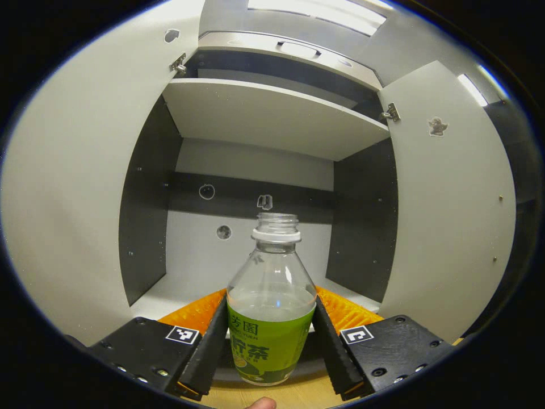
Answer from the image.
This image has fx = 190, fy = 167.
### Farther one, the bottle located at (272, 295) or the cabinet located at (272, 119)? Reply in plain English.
Looking at the bottle located at (272, 295) and the cabinet located at (272, 119), the one further back is the cabinet.

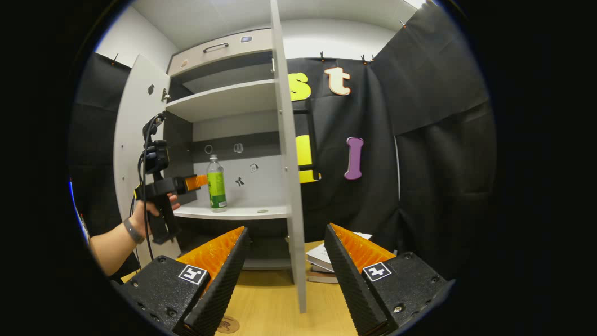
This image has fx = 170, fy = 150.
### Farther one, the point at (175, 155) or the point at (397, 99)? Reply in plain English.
Looking at the point at (175, 155) and the point at (397, 99), the one further back is the point at (397, 99).

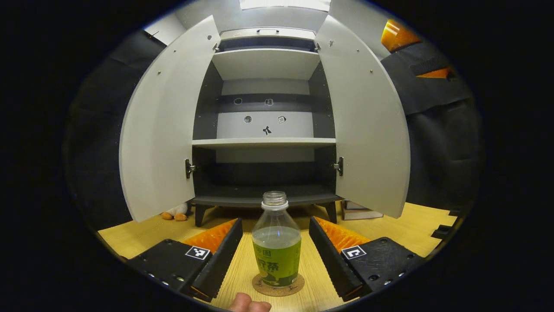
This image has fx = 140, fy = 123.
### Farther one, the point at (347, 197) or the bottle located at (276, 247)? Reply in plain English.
Looking at the point at (347, 197) and the bottle located at (276, 247), the one further back is the point at (347, 197).

